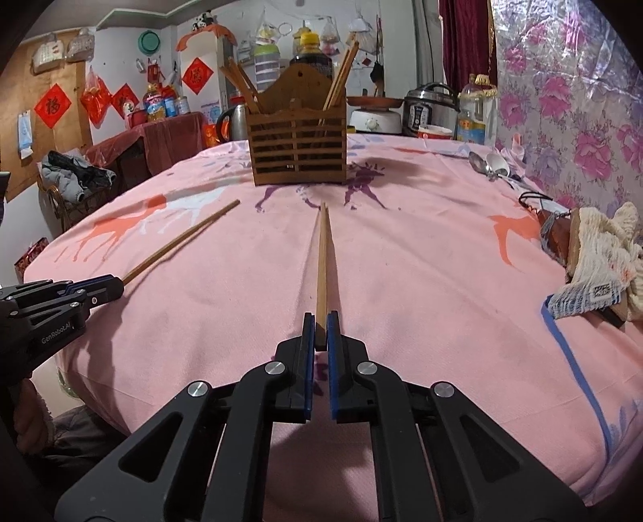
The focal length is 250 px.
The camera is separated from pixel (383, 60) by 1.74 metres.
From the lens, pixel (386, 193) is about 0.31 metres away.
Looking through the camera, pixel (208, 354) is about 0.12 metres away.
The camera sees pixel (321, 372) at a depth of 0.11 metres.
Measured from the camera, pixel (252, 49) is 1.87 metres away.
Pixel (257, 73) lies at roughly 1.78 metres from the camera.
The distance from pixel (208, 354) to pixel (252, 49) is 2.95 metres.
